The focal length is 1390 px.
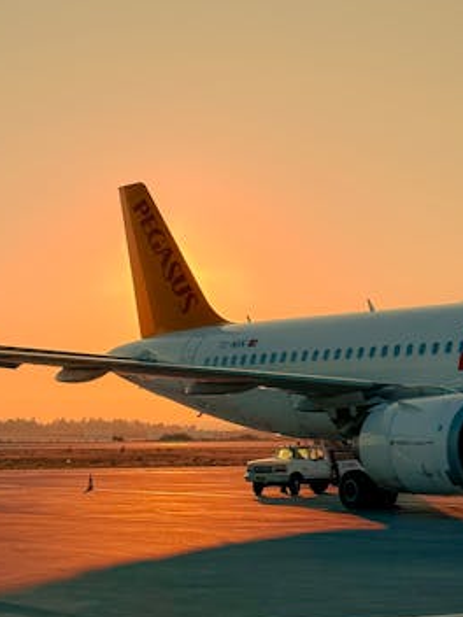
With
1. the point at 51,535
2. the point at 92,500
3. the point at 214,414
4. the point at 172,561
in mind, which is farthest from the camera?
the point at 214,414

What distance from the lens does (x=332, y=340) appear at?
109 ft

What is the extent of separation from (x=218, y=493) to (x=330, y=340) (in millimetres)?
4820

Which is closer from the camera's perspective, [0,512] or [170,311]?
[0,512]

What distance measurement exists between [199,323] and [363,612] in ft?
87.0

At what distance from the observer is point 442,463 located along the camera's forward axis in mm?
23977

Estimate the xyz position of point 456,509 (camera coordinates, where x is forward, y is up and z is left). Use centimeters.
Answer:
(2889, -415, -464)

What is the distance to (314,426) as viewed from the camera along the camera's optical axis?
3316 cm

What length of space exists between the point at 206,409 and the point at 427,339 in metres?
8.86

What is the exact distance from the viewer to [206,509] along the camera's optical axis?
93.3 feet

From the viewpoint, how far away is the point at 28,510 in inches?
1072

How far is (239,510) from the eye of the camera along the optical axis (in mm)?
27977

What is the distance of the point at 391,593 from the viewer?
14.7 metres

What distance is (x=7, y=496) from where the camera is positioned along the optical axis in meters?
32.3

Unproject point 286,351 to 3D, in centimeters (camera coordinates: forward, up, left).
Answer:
(3470, -107, -137)

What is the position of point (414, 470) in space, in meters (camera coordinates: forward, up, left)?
(24.42, -2.84, -3.20)

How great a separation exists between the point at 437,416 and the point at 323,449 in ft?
31.4

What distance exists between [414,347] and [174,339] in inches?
421

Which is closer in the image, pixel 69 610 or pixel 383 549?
pixel 69 610

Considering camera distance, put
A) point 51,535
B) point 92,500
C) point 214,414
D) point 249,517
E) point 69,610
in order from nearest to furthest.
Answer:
point 69,610, point 51,535, point 249,517, point 92,500, point 214,414

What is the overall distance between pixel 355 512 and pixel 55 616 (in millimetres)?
15150

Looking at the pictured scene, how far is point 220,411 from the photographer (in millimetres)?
36299
